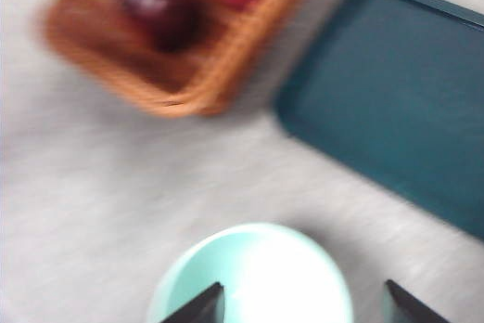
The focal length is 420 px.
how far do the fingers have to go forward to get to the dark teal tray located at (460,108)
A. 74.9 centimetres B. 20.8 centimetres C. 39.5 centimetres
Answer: B
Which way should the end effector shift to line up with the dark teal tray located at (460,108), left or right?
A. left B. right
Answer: B
